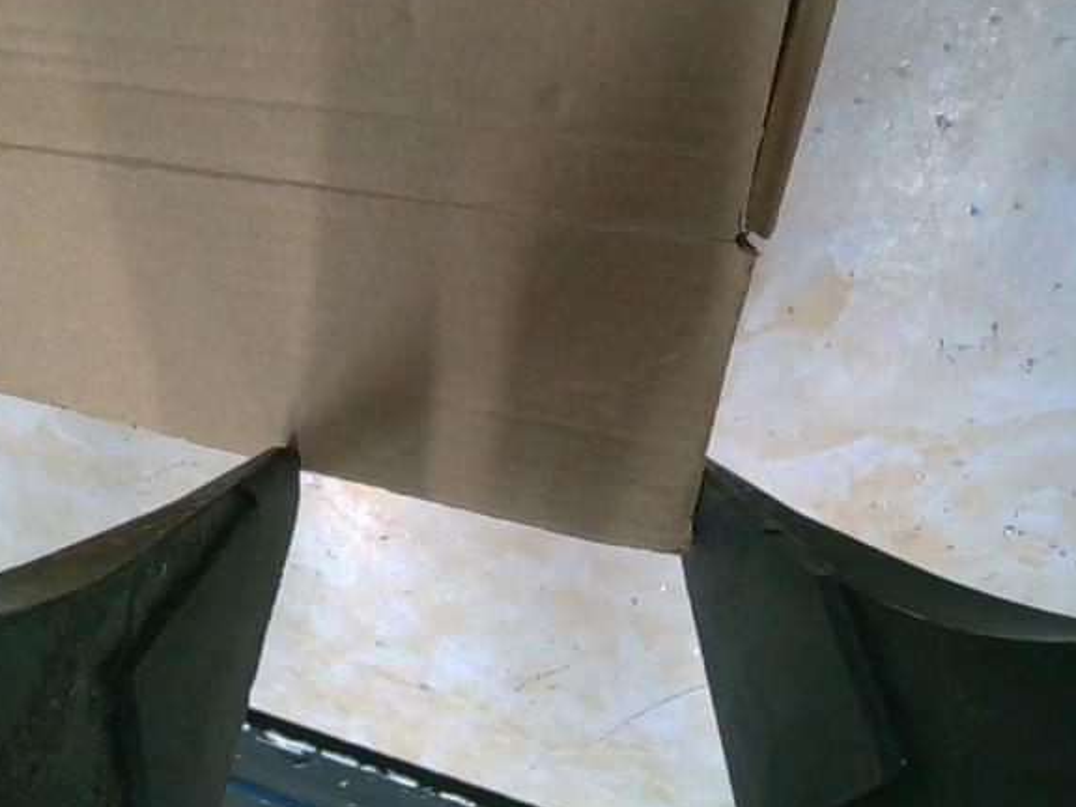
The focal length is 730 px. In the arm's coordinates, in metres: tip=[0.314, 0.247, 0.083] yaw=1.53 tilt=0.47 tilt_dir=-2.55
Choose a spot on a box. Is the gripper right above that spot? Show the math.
Box: at (402, 193)
Going straight down, the gripper lands at: (476, 471)
Error right in the image ≈ -0.009 m
Error up in the image ≈ 0.059 m
Image right, in the arm's axes = (cos(yaw), sin(yaw)) = (cos(1.53), sin(1.53)) = (0.041, 0.999)
Image up, in the arm's axes = (-sin(yaw), cos(yaw)) = (-0.999, 0.041)
Move = error right × image right + error up × image up = -0.009 × (0.041, 0.999) + 0.059 × (-0.999, 0.041) = (-0.059, -0.007) m
Goal = tip + move = (0.314, 0.247) + (-0.059, -0.007) = (0.255, 0.240) m
Length of the move = √((-0.059)² + (-0.007)²) = 0.059 m
Lined up (within 0.02 m)? 0.059 ≥ 0.02, so no
